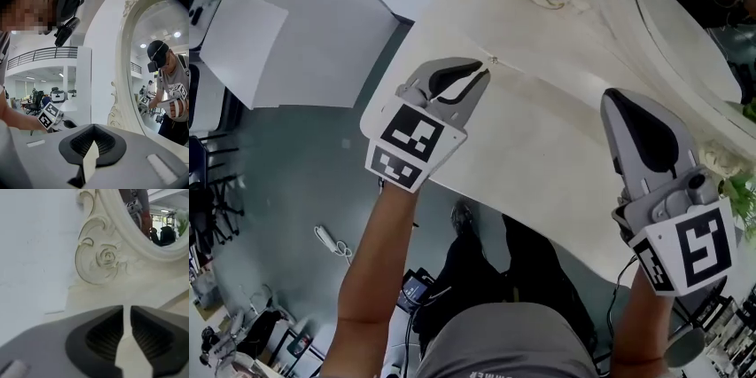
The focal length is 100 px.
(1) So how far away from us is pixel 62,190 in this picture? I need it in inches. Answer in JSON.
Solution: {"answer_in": 7.5}
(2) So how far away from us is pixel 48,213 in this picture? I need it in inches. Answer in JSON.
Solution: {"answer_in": 8.9}
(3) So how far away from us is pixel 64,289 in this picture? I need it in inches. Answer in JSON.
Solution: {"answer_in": 13.2}
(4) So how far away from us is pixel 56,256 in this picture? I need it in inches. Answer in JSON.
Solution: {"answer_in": 11.5}
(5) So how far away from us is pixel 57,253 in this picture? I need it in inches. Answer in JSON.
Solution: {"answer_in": 11.3}
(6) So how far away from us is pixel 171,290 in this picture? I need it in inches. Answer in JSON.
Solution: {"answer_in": 9.3}
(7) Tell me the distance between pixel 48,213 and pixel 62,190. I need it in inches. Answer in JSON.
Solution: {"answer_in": 2.7}
